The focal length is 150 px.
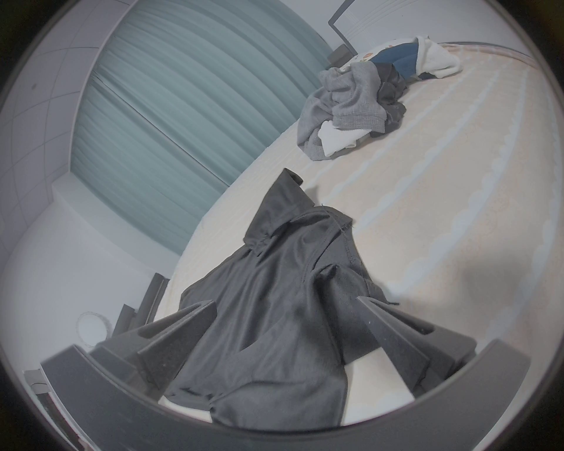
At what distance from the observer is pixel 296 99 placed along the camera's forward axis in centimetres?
112.9

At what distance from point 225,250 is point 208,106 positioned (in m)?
1.45

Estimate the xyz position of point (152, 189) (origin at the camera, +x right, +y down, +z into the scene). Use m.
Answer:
(-1.622, -0.454, 1.532)

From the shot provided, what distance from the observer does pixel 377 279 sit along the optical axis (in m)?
0.11

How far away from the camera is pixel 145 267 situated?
69.75 inches

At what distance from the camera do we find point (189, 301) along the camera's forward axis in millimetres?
352

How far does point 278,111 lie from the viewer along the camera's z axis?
1185mm

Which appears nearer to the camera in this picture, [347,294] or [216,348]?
[347,294]

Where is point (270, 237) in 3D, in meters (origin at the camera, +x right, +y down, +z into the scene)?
(-0.016, 0.017, 0.228)

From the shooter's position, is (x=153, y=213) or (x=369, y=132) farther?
(x=153, y=213)

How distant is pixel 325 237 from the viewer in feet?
0.56

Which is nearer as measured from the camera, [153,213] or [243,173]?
[243,173]

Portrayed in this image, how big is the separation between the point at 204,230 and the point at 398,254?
99.8 cm

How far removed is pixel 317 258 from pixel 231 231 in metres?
0.35

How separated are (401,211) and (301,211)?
12.0 cm

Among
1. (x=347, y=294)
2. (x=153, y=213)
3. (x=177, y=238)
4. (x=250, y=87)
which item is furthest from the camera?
(x=177, y=238)

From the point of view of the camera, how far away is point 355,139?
0.714 ft

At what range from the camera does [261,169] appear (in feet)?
2.29

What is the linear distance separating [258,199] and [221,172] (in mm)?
1307

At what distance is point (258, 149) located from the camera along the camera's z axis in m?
1.40

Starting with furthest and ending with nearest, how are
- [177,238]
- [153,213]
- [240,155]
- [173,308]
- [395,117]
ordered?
[177,238] > [153,213] > [240,155] > [173,308] > [395,117]

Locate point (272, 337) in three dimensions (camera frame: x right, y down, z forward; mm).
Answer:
(-9, 116, 136)

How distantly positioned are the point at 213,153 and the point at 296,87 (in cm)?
101.1
